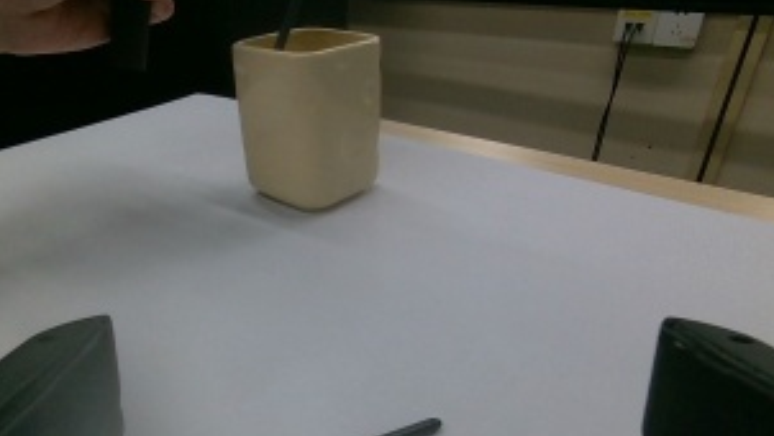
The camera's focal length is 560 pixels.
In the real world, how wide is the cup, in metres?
0.096
